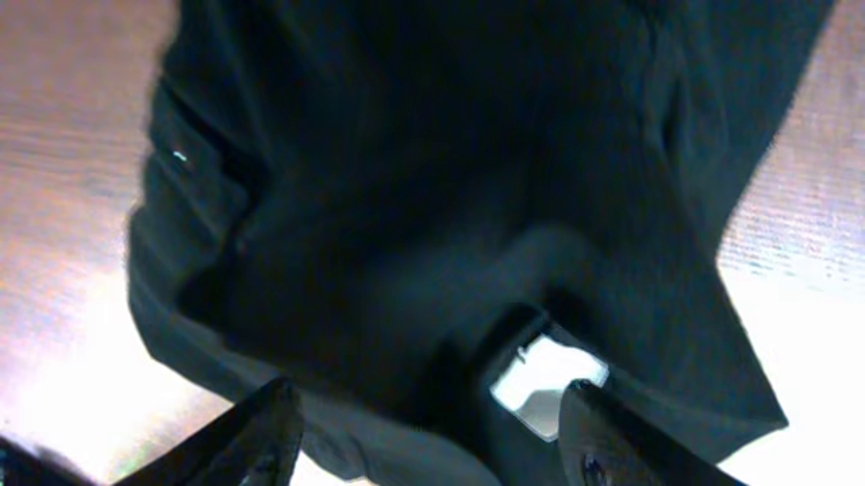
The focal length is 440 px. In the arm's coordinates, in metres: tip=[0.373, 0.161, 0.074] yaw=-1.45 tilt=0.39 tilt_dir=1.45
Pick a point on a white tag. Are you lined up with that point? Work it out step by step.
White tag: pixel (550, 363)
Where the gripper would land: (480, 315)
Gap right in the picture ≈ 0.021 m
Gap up in the picture ≈ -0.018 m
Picture right, in the arm's axes = (cos(yaw), sin(yaw)) = (cos(-1.45), sin(-1.45)) = (0.121, -0.993)
Picture up, in the arm's axes = (-sin(yaw), cos(yaw)) = (0.993, 0.121)
Move = gap right × picture right + gap up × picture up = 0.021 × (0.121, -0.993) + (-0.018) × (0.993, 0.121) = (-0.015, -0.023) m
New position = tip + move = (0.373, 0.161) + (-0.015, -0.023) = (0.358, 0.138) m
Length of the move = √((-0.015)² + (-0.023)²) = 0.027 m
Lined up (within 0.02 m)? 0.027 ≥ 0.02, so no
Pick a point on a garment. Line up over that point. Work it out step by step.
Garment: pixel (434, 161)
Where the gripper would land: (480, 315)
Gap right in the picture ≈ -0.015 m
Gap up in the picture ≈ 0.045 m
Picture right, in the arm's axes = (cos(yaw), sin(yaw)) = (cos(-1.45), sin(-1.45)) = (0.121, -0.993)
Picture up, in the arm's axes = (-sin(yaw), cos(yaw)) = (0.993, 0.121)
Move = gap right × picture right + gap up × picture up = -0.015 × (0.121, -0.993) + 0.045 × (0.993, 0.121) = (0.043, 0.020) m
New position = tip + move = (0.373, 0.161) + (0.043, 0.020) = (0.416, 0.181) m
Length of the move = √(0.043² + 0.020²) = 0.047 m
Lined up already (within 0.02 m)? 0.047 ≥ 0.02, so no
